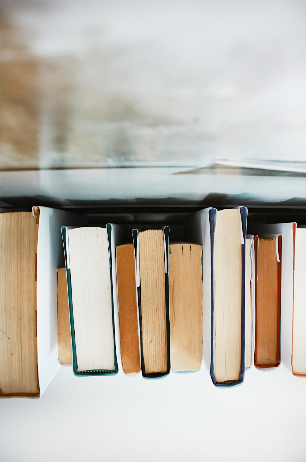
If I drew a straight line from the book at x=222, y=290 to the white book cover at x=49, y=286, how long would it be? Reply in plain English.
Answer:
The distance is about 157 mm.
The book at x=222, y=290 is how far from the camera? Reply in plain English.
Answer:
239 mm.
How far from the teal book cover at x=71, y=310 is pixel x=28, y=63? Reply in plain English.
Answer:
Somewhere around 191 mm.
